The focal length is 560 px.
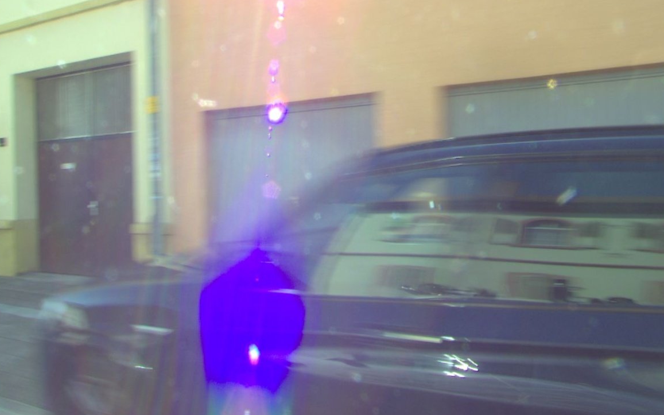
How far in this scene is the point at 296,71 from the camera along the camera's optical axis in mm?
6531

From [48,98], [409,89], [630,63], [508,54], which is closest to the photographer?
[630,63]

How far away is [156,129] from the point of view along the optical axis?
688cm

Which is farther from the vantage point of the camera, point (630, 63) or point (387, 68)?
point (387, 68)

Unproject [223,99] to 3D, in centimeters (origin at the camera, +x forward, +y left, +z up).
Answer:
(697, 138, 132)

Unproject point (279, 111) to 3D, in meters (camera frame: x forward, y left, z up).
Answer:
(6.92, 0.67, 1.15)

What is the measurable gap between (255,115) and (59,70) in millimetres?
3726

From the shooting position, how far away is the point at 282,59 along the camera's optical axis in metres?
6.63

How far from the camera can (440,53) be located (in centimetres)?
592

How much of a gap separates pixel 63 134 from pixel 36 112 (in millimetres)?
860

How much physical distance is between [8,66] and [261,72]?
4.93 metres

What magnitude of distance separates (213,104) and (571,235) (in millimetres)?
5765

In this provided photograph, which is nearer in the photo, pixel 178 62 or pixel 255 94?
pixel 255 94

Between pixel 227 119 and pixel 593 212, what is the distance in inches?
228

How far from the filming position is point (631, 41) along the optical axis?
17.3 feet

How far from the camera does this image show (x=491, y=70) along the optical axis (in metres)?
5.72

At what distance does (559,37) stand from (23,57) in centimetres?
768

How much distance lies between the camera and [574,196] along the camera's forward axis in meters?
1.83

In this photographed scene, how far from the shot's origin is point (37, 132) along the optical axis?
899 cm

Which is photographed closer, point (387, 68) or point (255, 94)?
point (387, 68)

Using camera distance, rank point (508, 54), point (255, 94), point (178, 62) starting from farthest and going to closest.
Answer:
point (178, 62) → point (255, 94) → point (508, 54)

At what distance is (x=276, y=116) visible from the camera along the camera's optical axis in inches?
273

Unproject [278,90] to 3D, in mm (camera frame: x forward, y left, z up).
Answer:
(6654, 649, 1343)
